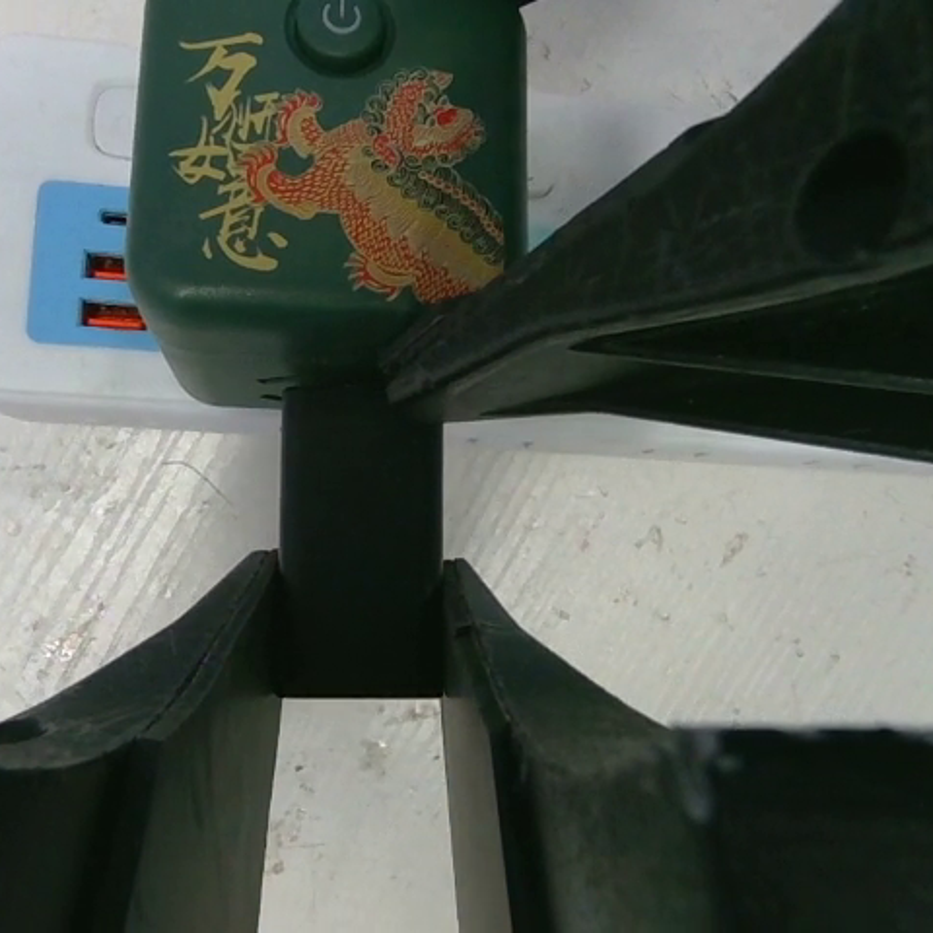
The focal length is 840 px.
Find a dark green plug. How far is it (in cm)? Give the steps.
Position in the image: (329, 170)
Edge pixels: (131, 203), (523, 203)
Apparent size = 523 - 131 = 392 px
True size ≈ 5.4 cm
Distance = focal length × true size / apparent size = 840 × 5.4 / 392 = 11.6 cm
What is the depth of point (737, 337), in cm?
9.4
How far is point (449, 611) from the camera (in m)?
0.12
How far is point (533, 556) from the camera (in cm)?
22.5
